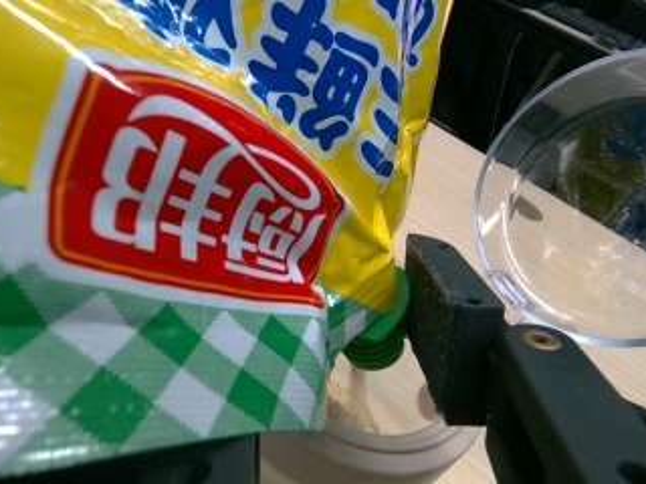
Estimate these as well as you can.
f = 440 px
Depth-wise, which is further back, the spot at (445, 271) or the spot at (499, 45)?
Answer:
spot at (499, 45)
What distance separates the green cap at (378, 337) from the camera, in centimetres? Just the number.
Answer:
9.5
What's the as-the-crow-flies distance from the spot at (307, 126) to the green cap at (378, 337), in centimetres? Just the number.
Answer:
4.7
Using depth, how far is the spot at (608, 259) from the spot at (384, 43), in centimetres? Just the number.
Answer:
9.9
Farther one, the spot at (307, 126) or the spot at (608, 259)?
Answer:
spot at (608, 259)
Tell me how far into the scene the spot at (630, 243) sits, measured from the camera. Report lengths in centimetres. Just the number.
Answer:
13.0
